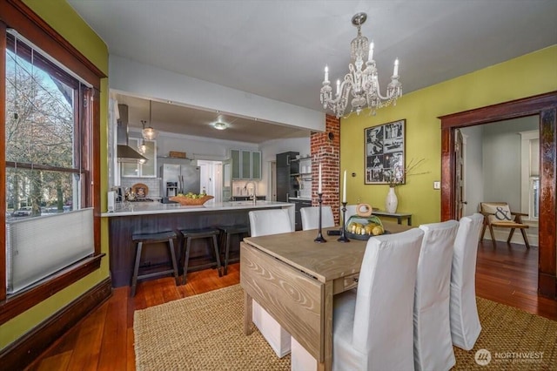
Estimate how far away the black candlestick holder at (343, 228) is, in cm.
172.7
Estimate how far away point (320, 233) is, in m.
1.724
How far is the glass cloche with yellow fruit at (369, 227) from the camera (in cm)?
185.2
